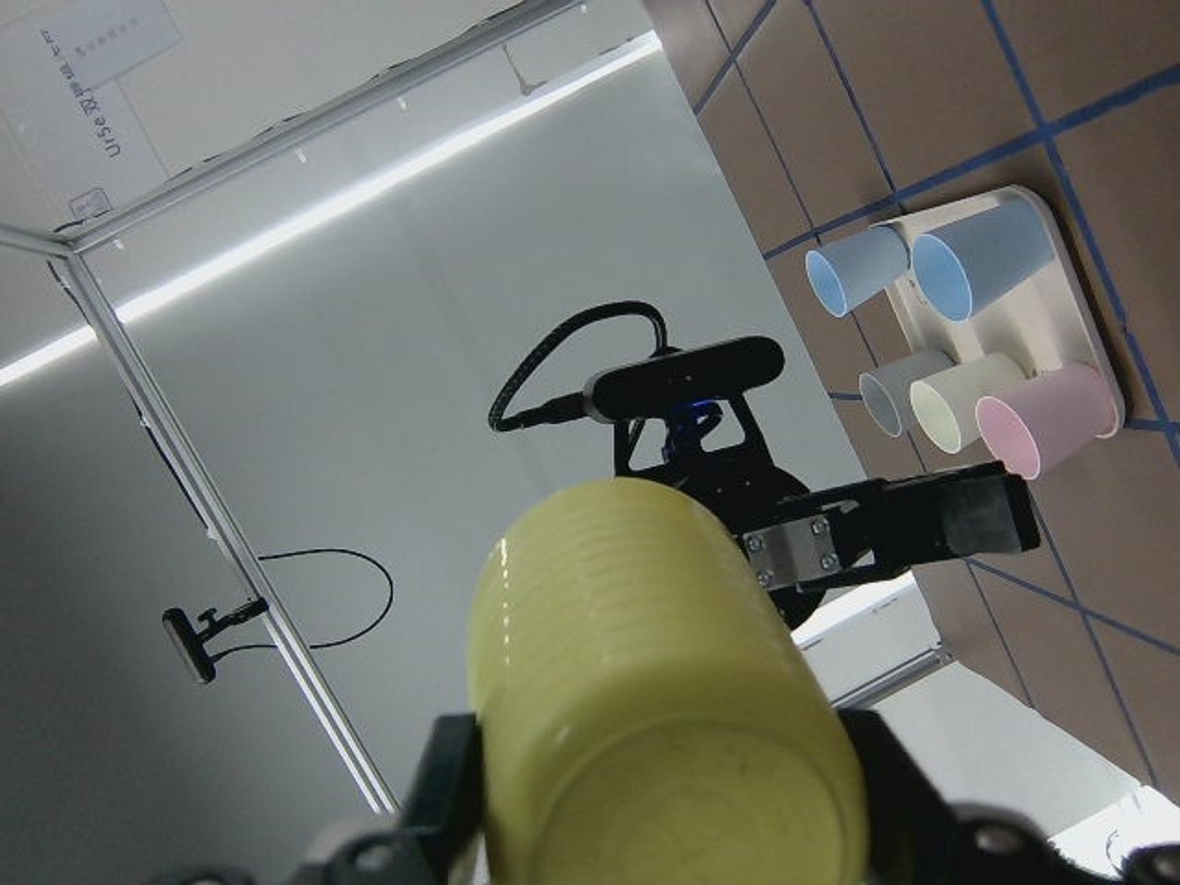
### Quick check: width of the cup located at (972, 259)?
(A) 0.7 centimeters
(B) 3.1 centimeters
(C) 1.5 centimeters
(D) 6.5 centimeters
(D)

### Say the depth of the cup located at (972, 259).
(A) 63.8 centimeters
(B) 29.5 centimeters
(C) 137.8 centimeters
(A)

